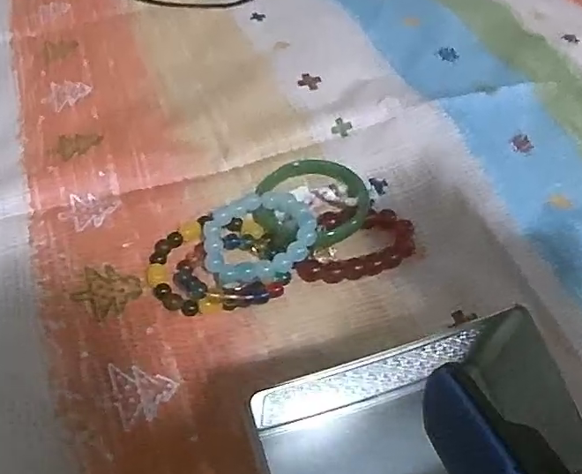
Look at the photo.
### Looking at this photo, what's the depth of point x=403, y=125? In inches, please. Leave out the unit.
15.8

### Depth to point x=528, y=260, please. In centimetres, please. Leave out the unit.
33.6

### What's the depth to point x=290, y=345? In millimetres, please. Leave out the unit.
294

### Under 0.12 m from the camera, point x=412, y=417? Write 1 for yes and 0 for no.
0

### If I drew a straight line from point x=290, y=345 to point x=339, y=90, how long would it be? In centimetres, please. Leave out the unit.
22.0

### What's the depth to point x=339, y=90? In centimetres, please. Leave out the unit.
42.1

